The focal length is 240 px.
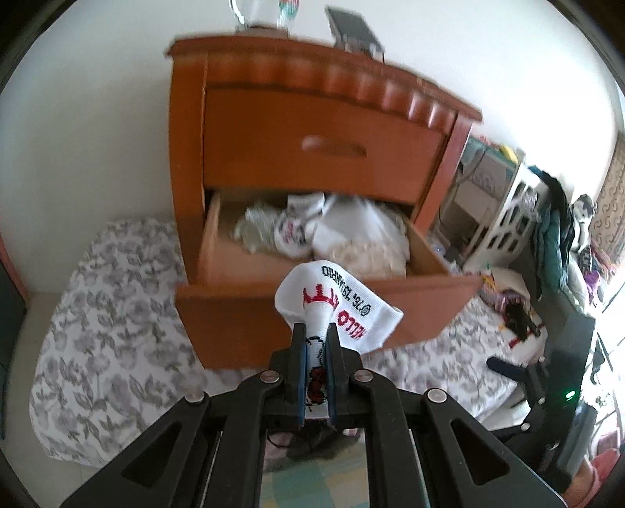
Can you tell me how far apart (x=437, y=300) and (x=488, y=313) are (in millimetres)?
567

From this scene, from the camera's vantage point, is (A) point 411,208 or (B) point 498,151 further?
(B) point 498,151

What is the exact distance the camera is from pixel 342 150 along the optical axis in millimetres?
316

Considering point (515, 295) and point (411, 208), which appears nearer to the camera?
point (411, 208)

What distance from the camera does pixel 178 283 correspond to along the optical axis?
497 mm

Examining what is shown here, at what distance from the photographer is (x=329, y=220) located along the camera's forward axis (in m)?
0.39

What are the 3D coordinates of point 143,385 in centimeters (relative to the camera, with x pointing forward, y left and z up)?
(31.4, 30.2, -21.1)

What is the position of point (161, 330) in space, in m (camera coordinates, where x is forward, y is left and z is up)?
(0.404, 0.305, -0.126)

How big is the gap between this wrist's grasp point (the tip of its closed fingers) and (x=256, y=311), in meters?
0.09

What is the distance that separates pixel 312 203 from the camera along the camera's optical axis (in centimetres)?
35.7

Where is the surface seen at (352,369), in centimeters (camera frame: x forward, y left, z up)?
(9.1, -1.6, -4.1)

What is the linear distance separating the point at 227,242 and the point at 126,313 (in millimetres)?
307

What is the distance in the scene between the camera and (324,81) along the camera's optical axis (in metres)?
0.24

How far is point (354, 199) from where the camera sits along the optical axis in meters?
0.42

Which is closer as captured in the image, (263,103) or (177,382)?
(263,103)

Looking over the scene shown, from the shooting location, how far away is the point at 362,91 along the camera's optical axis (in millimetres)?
252

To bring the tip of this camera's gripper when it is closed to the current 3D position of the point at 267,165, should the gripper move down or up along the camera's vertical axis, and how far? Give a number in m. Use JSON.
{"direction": "up", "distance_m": 0.178}

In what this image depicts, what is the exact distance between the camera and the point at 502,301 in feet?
2.09

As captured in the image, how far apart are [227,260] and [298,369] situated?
293 mm

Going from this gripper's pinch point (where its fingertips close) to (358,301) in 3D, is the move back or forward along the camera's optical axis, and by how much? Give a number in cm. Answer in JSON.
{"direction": "forward", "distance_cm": 2.6}

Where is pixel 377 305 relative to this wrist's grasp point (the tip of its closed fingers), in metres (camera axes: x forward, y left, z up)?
(0.034, -0.047, 0.008)

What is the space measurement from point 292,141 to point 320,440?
0.42 metres

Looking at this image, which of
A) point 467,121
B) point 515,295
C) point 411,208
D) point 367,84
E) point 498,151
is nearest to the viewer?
point 367,84

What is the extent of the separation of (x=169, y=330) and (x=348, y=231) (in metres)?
0.39

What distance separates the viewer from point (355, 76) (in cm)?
23.3

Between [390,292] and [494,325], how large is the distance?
0.64m

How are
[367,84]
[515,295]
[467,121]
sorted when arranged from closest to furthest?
[367,84] → [467,121] → [515,295]
